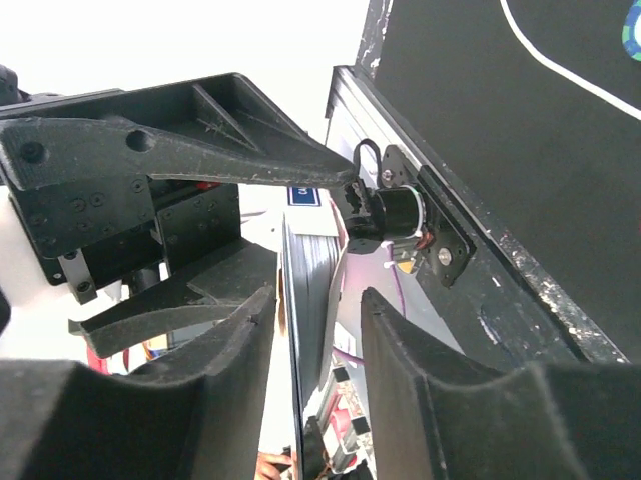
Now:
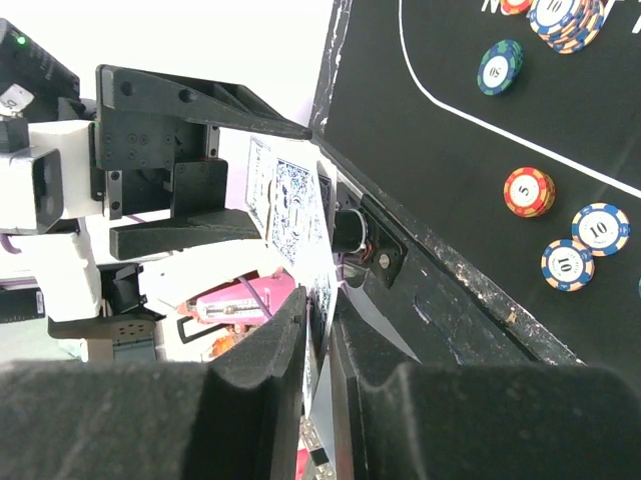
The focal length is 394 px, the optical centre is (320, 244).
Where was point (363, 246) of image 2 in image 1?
[418, 233]
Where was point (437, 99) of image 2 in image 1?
[541, 53]
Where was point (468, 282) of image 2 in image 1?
[556, 308]
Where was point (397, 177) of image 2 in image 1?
[469, 155]
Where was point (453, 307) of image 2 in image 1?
[532, 335]
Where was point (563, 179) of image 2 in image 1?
out of view
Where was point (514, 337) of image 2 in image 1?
hidden
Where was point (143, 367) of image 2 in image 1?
on the gripper
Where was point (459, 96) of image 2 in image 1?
[580, 53]
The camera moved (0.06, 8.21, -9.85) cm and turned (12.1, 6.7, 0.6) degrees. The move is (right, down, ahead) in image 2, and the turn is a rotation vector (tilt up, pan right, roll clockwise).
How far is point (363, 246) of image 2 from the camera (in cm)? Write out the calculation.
In image 1: (418, 233)
Lens distortion: small
Without the rotation = (418, 233) rotated by (-12.1, -6.7, -0.6) degrees = (372, 316)
Shift in y = 316 - 246 = 70 px
Pixels from centre = 316 - 244 = 72 px
Depth = (focal length * move down - pixels from centre * move ahead) / shift = (394 * 8.21 - 72 * (-9.85)) / 70 = (3234.74 - (-709.2)) / 70 = 3943.94 / 70 = 56.3 cm
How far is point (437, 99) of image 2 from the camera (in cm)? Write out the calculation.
In image 1: (541, 53)
Lens distortion: small
Without the rotation = (541, 53) rotated by (-12.1, -6.7, -0.6) degrees = (469, 153)
Shift in y = 153 - 99 = 54 px
Pixels from centre = 153 - 244 = -91 px
Depth = (focal length * move down - pixels from centre * move ahead) / shift = (394 * 8.21 - (-91) * (-9.85)) / 54 = (3234.74 - 896.35) / 54 = 2338.39 / 54 = 43.3 cm
